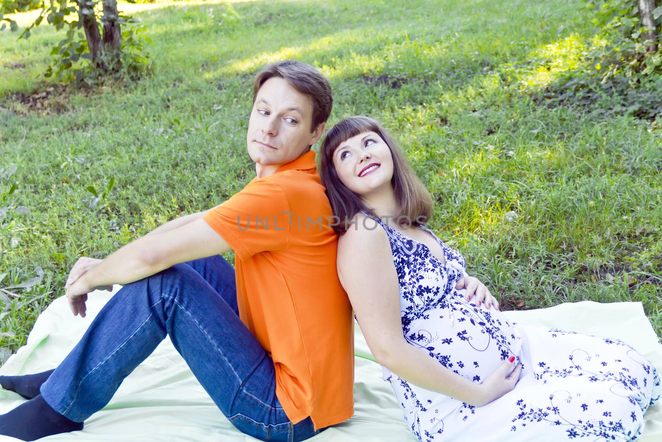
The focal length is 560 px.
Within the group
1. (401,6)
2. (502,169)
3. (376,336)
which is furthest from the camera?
(401,6)

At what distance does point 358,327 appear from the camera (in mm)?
3062

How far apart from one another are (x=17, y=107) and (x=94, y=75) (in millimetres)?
945

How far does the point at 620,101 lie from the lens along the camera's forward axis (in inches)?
181

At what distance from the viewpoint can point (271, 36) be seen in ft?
28.8

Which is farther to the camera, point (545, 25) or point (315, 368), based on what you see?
point (545, 25)

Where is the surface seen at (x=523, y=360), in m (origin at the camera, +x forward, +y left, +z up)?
(2.07, -0.71, -0.51)

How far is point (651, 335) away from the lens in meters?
2.69

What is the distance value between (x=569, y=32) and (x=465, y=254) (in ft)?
13.4

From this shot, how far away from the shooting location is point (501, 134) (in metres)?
4.41

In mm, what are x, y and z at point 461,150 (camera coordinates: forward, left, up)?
(4348, -1011, 545)

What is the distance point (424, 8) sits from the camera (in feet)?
31.7

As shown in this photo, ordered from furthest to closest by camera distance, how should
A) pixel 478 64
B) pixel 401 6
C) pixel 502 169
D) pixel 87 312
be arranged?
pixel 401 6 → pixel 478 64 → pixel 502 169 → pixel 87 312

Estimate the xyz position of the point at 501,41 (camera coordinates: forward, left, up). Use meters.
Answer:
(6.45, -1.96, 2.06)

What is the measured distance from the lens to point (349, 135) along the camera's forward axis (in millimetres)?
2061

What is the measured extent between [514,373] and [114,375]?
1387 mm

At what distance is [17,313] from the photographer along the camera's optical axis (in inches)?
121

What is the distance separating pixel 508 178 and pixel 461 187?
373 millimetres

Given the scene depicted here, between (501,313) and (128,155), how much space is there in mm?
3592

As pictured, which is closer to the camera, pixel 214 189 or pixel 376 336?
pixel 376 336

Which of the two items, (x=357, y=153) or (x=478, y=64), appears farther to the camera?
(x=478, y=64)

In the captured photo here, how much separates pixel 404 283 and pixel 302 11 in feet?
31.3

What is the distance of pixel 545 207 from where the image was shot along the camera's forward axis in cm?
357
